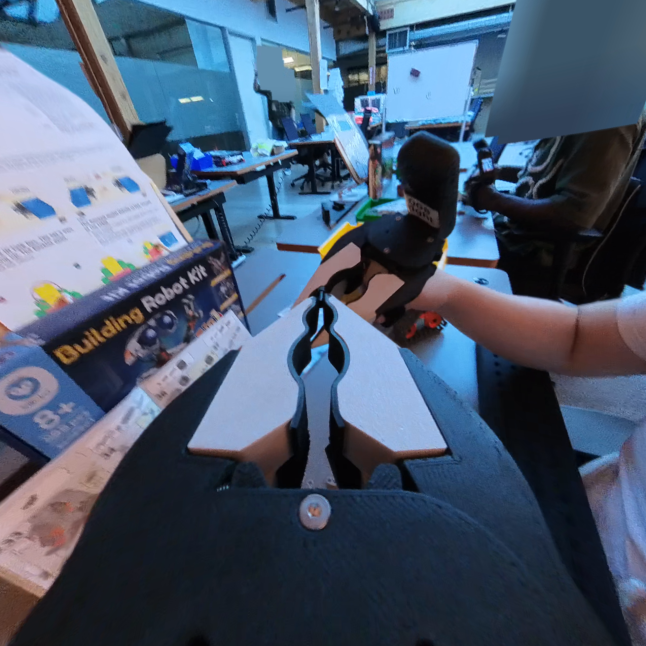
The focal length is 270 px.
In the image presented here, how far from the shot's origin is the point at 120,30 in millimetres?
3511

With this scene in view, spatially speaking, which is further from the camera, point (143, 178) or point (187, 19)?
point (187, 19)

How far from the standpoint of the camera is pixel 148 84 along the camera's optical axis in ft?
12.550

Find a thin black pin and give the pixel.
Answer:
(320, 292)

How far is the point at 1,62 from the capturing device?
386mm

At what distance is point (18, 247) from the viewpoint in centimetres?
32.3

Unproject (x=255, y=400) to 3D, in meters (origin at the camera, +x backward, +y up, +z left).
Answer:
(-0.077, -0.022, 0.019)

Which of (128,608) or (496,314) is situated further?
(496,314)

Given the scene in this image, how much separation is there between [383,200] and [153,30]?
5.336m

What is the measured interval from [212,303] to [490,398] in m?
0.448

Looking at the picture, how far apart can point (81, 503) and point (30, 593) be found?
0.352 feet

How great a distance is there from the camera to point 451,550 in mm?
45

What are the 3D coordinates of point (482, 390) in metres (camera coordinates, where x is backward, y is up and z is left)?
(-0.420, -0.104, -0.247)

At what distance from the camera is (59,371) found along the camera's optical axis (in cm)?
27.2

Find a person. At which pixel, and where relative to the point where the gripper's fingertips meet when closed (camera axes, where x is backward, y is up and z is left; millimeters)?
(559, 209), offset (-651, 322, -702)

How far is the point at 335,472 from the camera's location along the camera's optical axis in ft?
1.169

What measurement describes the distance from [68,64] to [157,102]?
44.87 inches

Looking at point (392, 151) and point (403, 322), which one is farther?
point (392, 151)

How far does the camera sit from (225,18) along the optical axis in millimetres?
4691
